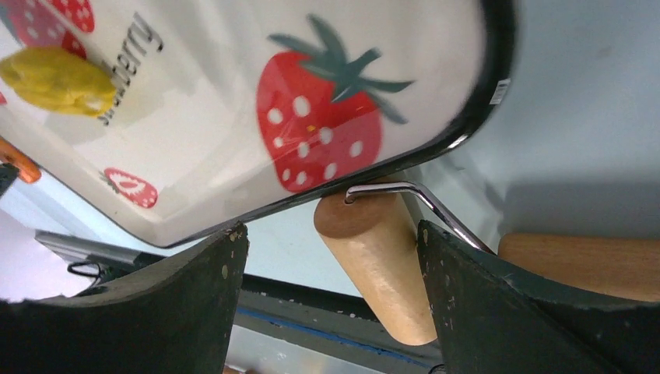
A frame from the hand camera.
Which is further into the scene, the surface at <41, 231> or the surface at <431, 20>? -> surface at <41, 231>
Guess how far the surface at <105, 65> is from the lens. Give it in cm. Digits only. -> 17.5
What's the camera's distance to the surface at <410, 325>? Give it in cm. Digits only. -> 14.9
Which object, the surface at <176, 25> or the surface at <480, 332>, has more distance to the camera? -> surface at <176, 25>
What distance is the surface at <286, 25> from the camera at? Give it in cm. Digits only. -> 11.8
